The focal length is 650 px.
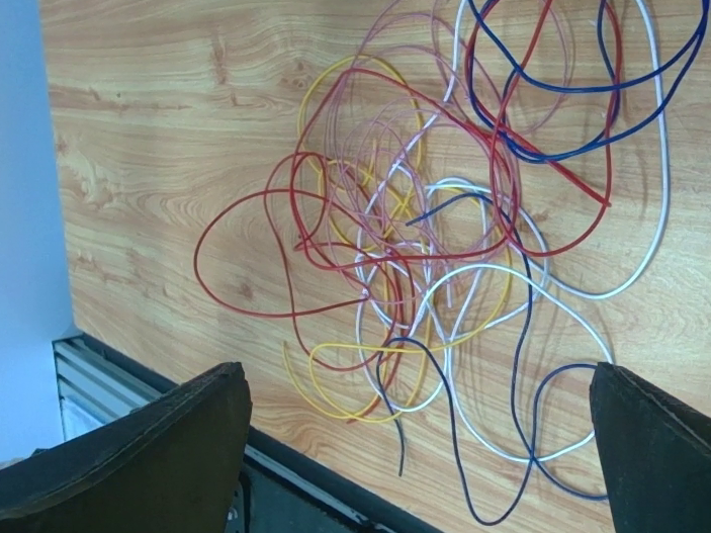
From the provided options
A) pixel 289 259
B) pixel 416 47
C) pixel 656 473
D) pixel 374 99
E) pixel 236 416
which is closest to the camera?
pixel 656 473

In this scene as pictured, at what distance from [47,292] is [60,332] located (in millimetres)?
53

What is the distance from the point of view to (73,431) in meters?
0.842

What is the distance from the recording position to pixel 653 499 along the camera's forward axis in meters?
0.101

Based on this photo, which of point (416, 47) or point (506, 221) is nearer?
point (506, 221)

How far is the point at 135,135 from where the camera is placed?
60.4 centimetres

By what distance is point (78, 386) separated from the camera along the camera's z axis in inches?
31.60

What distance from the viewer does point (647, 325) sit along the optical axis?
0.937 feet

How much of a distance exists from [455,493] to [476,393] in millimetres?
70

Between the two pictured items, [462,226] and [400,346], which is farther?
[400,346]

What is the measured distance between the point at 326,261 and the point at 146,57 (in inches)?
10.38

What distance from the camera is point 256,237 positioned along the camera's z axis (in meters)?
0.496

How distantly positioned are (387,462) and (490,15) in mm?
280

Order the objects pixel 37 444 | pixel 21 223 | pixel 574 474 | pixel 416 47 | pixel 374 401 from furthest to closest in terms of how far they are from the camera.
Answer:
pixel 37 444
pixel 21 223
pixel 374 401
pixel 416 47
pixel 574 474

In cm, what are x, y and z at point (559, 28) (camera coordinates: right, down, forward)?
(9.4, -10.9, 29.7)

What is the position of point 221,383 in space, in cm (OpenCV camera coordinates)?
(-2.6, 2.4, 13.3)

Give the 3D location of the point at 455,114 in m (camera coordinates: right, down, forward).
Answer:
(0.054, -0.080, 0.347)

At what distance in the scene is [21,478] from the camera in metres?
0.086

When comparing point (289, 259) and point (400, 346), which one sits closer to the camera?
point (400, 346)

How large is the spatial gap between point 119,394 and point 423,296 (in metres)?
0.461

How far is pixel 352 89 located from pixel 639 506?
0.332m

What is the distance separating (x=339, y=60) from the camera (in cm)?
40.3

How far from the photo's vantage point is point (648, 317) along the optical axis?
0.933 ft
